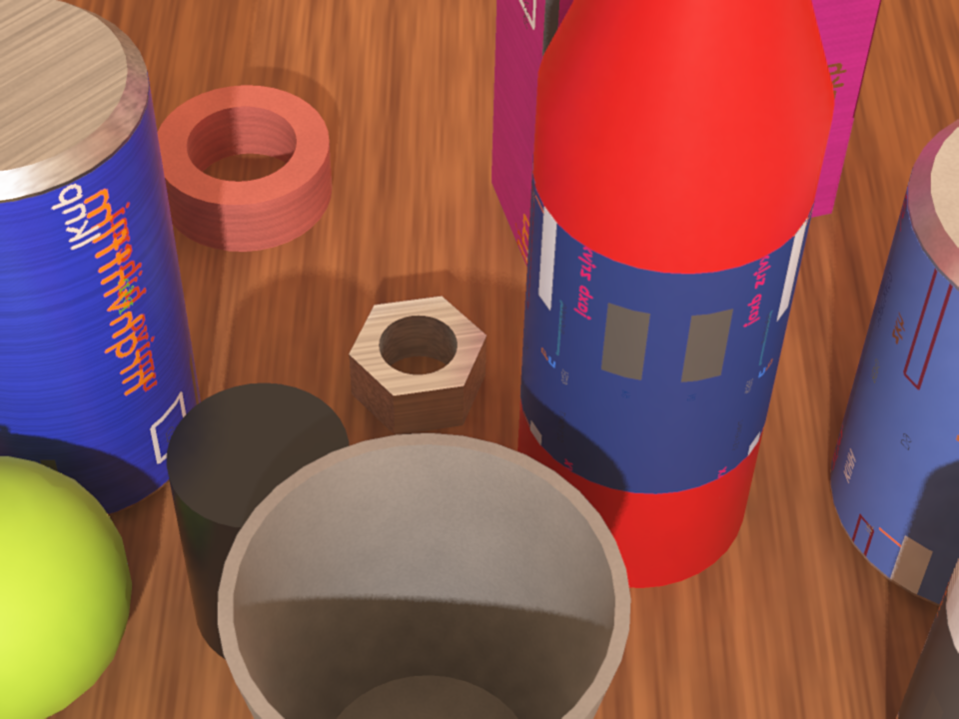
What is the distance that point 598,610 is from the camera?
367mm

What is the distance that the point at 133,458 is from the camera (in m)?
0.445

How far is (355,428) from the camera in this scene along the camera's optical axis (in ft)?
1.576

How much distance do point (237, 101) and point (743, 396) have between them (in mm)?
206

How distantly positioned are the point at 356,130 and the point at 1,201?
20.1cm

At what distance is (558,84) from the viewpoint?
1.156 feet

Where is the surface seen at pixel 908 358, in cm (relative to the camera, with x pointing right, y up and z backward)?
(9.5, 0.0, -39.9)

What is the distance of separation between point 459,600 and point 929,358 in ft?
0.387

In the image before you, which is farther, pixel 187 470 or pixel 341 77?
pixel 341 77

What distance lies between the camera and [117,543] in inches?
16.15

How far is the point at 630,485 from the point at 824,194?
150 millimetres

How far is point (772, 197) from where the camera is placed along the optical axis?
35.1 centimetres

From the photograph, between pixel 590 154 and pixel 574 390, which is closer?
pixel 590 154

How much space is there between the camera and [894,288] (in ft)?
1.311

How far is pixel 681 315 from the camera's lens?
0.371 metres

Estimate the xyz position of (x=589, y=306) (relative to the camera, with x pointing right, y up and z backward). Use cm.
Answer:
(2.3, 1.1, -37.7)

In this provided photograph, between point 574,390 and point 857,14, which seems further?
point 857,14
